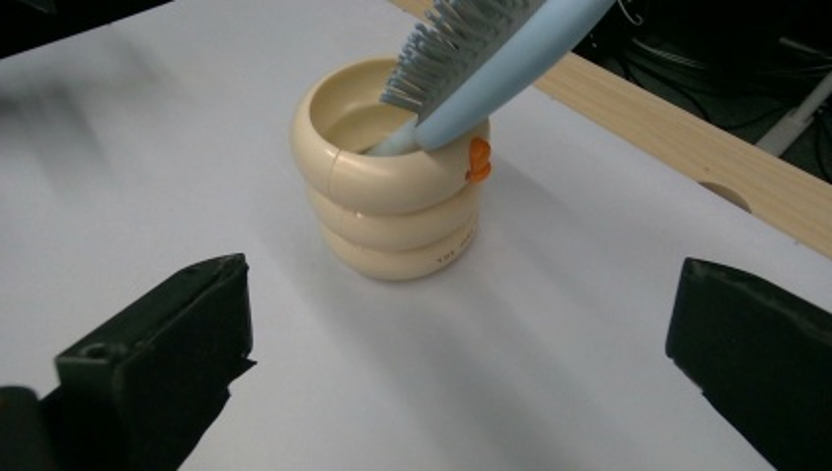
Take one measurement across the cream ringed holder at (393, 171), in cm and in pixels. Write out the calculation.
Real span ~ 11.9 cm
Edge pixels: (296, 111), (473, 231)
Span in the image = sqrt((473 - 296)**2 + (231 - 111)**2) = 214 px
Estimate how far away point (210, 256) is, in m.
0.282
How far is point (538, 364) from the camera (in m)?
0.232
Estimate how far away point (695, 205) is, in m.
0.289
